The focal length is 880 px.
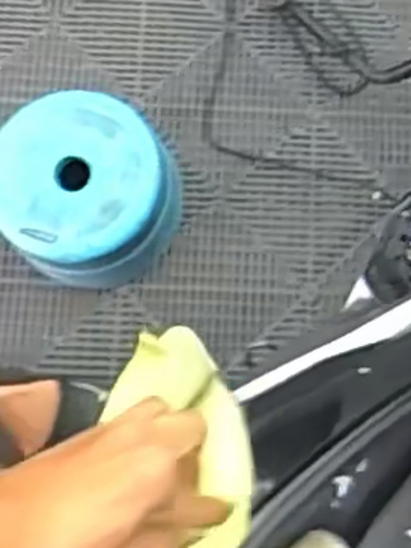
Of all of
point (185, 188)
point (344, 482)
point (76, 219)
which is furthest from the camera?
point (185, 188)

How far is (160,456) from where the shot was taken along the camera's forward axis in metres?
0.501

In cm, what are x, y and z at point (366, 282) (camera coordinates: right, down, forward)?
(18.6, 0.9, 102.2)

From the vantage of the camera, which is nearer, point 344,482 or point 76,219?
point 344,482

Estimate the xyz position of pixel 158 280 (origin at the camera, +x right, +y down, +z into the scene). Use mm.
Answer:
(-69, 8, 1349)

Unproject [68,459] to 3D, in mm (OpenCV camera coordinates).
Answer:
(-72, 97, 501)

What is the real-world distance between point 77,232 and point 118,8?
46.3cm

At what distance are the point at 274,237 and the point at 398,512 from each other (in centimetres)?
66.4

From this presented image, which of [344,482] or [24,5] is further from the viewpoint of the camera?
[24,5]

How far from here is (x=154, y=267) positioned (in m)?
1.345

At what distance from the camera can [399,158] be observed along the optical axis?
1.358 metres

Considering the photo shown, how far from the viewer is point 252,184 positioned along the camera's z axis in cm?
137.4

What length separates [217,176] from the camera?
1.376m

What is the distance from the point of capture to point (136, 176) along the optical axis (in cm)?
115.0

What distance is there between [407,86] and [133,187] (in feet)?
1.634

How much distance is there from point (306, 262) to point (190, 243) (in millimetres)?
178

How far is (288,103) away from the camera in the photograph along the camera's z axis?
137.8 cm

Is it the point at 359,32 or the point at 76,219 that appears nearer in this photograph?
the point at 76,219

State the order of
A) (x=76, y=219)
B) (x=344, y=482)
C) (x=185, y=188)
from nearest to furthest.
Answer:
(x=344, y=482), (x=76, y=219), (x=185, y=188)

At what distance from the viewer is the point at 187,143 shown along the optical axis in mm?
1385

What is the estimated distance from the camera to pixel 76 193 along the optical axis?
1.165m

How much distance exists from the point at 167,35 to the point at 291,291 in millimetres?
460

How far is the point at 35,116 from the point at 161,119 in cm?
24.9
